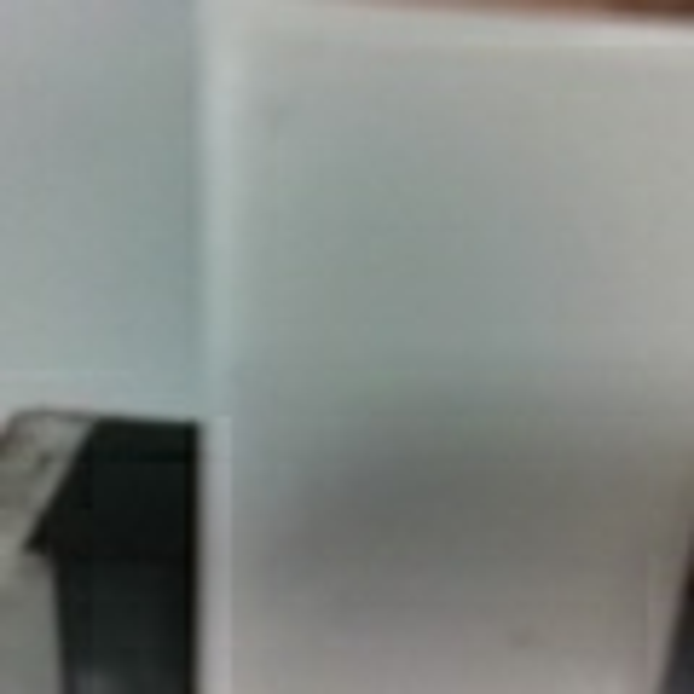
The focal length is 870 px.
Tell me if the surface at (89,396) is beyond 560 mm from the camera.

no

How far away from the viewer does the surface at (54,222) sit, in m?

0.273 m

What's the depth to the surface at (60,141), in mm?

260 mm

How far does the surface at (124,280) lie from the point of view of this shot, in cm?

28.3 cm

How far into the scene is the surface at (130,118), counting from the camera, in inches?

10.1 in

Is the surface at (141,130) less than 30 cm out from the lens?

yes

